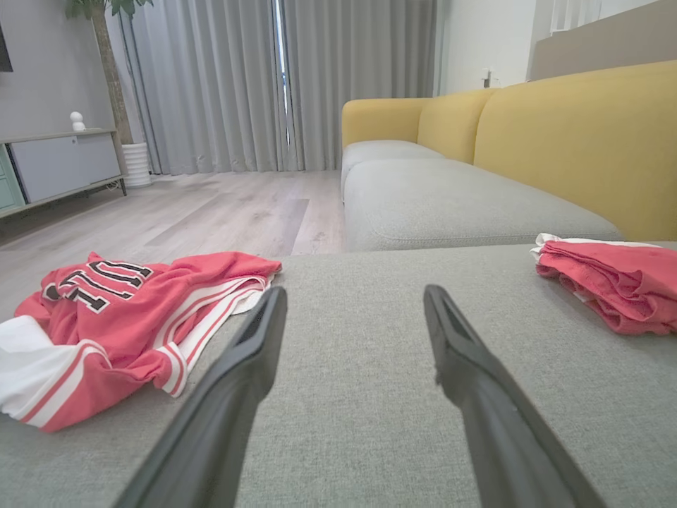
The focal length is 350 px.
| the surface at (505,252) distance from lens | 46 centimetres |
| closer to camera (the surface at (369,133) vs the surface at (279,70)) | the surface at (369,133) |
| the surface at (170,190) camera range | 296 centimetres |
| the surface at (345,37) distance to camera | 335 centimetres |
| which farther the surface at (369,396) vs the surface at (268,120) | the surface at (268,120) |
